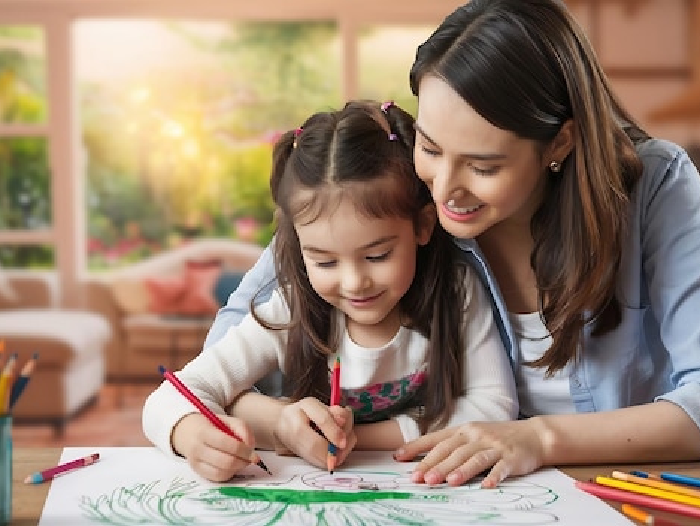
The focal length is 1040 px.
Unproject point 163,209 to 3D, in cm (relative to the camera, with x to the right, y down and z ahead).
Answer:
(-127, -36, 705)

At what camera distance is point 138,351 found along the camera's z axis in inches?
235

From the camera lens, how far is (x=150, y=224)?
7.06 meters

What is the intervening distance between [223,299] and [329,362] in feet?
15.0

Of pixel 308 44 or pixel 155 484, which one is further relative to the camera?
pixel 308 44

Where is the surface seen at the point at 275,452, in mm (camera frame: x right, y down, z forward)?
(-86, 218, 1198)

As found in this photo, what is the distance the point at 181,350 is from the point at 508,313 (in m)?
4.69

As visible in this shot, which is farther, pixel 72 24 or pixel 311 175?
pixel 72 24

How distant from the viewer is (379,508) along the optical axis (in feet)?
3.17

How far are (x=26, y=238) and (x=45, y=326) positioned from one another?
5.58 ft

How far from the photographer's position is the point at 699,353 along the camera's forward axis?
1215mm

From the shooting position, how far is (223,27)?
7.08 m

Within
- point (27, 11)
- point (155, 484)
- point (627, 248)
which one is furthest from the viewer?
point (27, 11)

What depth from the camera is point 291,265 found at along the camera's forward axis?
1335 millimetres

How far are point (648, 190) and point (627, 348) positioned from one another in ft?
0.67

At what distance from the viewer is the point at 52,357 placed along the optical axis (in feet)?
15.3

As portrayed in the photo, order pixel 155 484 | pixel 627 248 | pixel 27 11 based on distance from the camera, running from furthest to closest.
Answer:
pixel 27 11
pixel 627 248
pixel 155 484

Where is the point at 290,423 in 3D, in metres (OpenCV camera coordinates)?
(-0.07, 0.18, 1.14)

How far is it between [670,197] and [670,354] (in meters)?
0.19

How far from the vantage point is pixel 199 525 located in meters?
0.92

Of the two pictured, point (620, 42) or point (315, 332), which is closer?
point (315, 332)

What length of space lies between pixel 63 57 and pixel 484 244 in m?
5.56

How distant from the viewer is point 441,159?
1163 mm
